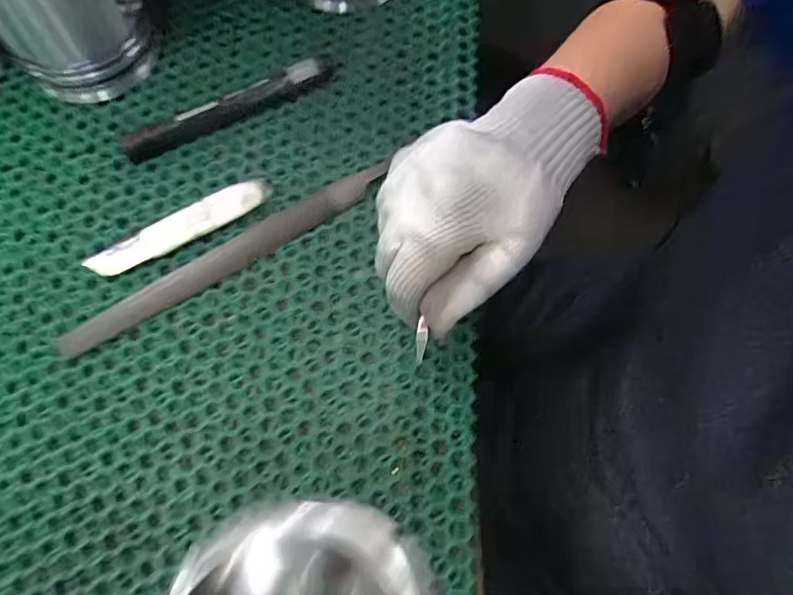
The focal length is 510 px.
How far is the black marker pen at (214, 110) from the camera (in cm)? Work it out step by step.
Edges: (123, 154), (333, 64)
Real size across the view: about 14.9 cm
Apparent size = sqrt((333 - 123)^2 + (154 - 64)^2) = 228 px
Depth = focal length * real size / apparent size = 510 * 14.9 / 228 = 33.3 cm
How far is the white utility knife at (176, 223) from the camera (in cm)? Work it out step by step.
Edges: (93, 272), (266, 186)
Real size across the view: about 11.7 cm
Apparent size = sqrt((266 - 93)^2 + (272 - 186)^2) = 193 px
Depth = focal length * real size / apparent size = 510 * 11.7 / 193 = 30.9 cm
